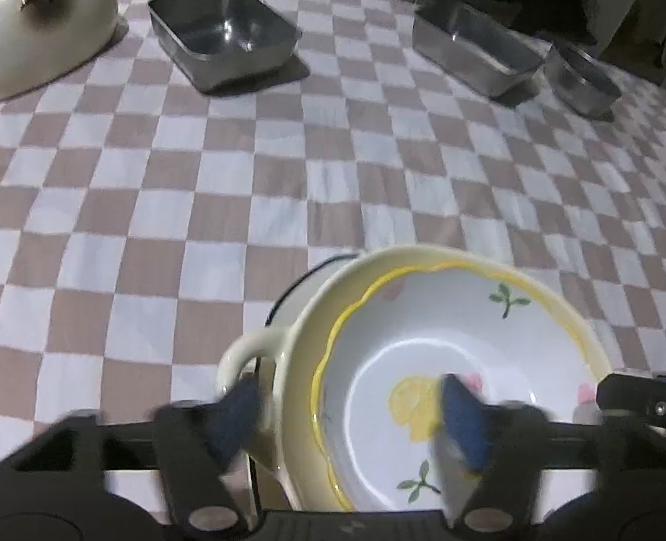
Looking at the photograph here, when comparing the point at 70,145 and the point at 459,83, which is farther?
the point at 459,83

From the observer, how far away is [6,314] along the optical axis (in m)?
0.23

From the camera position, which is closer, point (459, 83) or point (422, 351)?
point (422, 351)

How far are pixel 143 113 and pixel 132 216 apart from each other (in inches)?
4.26

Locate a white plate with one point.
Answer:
(299, 285)

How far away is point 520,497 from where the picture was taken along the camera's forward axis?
0.209 feet

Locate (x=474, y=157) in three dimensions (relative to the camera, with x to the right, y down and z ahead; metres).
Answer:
(0.122, -0.099, 0.385)

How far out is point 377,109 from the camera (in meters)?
0.39

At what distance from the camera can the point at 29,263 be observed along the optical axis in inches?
9.81

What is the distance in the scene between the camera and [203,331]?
0.25 metres

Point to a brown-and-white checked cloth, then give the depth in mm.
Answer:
[165, 194], 298 mm

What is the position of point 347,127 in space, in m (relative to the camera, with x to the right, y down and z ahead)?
(0.011, -0.117, 0.369)

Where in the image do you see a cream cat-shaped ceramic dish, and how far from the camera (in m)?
(31, 20), 0.283 m

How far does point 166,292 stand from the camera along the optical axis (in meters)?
0.26

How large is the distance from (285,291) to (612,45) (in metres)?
2.90

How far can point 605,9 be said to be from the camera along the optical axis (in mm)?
1831

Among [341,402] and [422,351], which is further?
[422,351]

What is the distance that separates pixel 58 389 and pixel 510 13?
1.90m

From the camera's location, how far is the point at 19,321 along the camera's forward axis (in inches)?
9.00

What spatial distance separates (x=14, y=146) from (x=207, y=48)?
0.668 feet

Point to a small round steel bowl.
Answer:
[583, 79]
